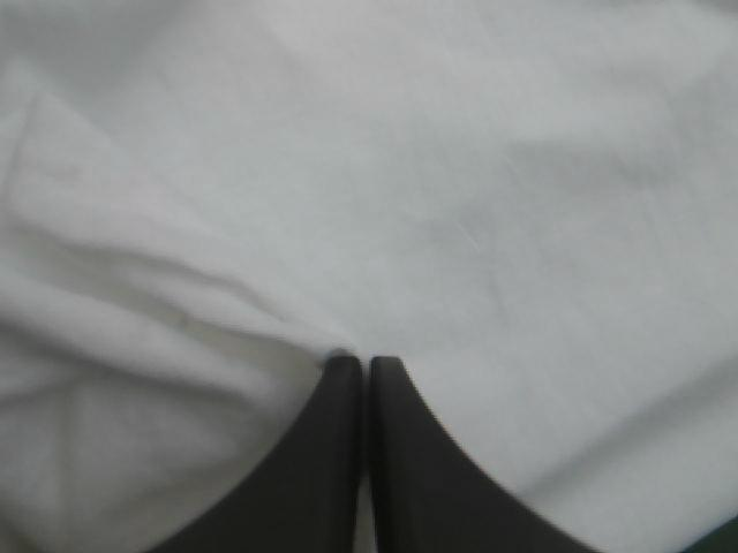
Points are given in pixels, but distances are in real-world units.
Report the point-to-point distance between the point at (652, 235) and the point at (404, 183). Answer in a sentence. The point at (652, 235) and the point at (404, 183) sit about 7.6 centimeters from each other.
Report the point-to-point distance between the point at (437, 186) and the point at (180, 165). Answer in a sentence. The point at (437, 186) and the point at (180, 165) sit about 6.4 centimeters from each other.
Report the point-to-point distance between the point at (483, 211) and the point at (653, 179). Answer in a sentence. The point at (483, 211) and the point at (653, 179) sit about 5.3 centimeters from each other.
Of the point at (705, 252) and the point at (180, 165), which sits deeper in the scene? Answer in a sentence. Of the pair the point at (705, 252) and the point at (180, 165), the one farther out is the point at (705, 252).
How far is the point at (653, 179) from me, looking through this camera? Tell me briefly. The scene depth at the point at (653, 179) is 16.4 centimeters.
Tell me the distance from the viewpoint to the point at (437, 186). Answer in a sentence. Along the camera's viewing axis, the point at (437, 186) is 14.8 centimeters out.
At what distance from the camera does the point at (404, 183) appear? Answer in a sentence. The camera is separated from the point at (404, 183) by 14.6 centimeters.
